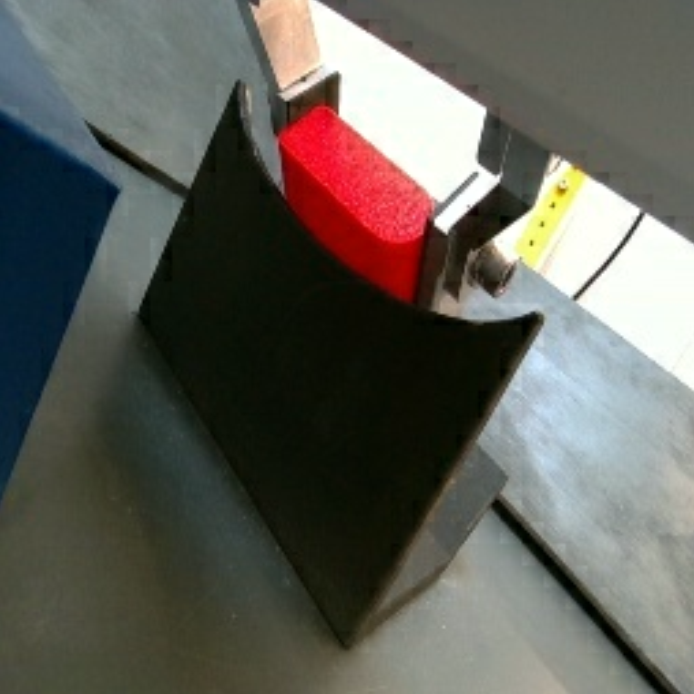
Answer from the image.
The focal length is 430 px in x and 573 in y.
Going by depth from the camera, is the surface at [260, 146] the nearer one relative to the surface at [564, 80]? Reply YES or NO.
Answer: NO
camera to the surface at [137, 558] distance pls
Answer in mm. A rough figure will do. Leave out the unit.
Answer: 84
how far between the surface at [564, 80] and the surface at [547, 290]
Answer in mm. A rough figure will do. Leave out the unit.
Answer: 398
How far away does the surface at [75, 413] sit from the point where this was shot (mm)? A rough figure will do. Leave out the unit.
Answer: 100
